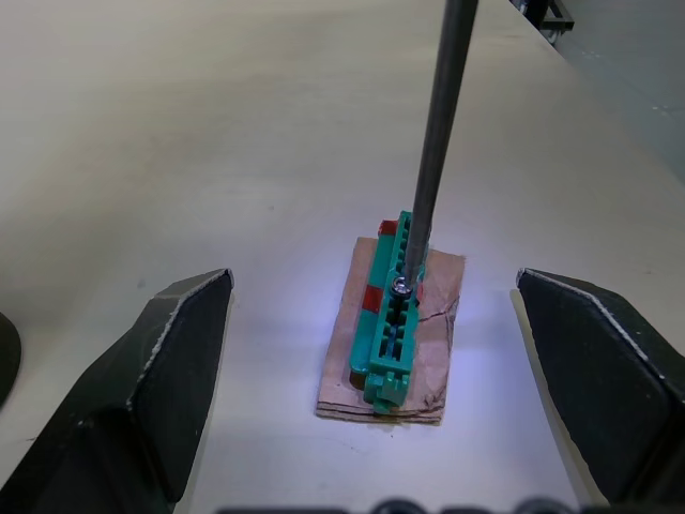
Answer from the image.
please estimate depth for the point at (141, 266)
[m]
Roughly 0.116m
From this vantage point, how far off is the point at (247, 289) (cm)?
Roughly 11.1cm
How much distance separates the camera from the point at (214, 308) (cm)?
Roughly 9.3cm
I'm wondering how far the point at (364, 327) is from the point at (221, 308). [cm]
Roughly 3.4cm
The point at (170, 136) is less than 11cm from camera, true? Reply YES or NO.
NO
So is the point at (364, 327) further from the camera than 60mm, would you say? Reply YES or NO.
YES
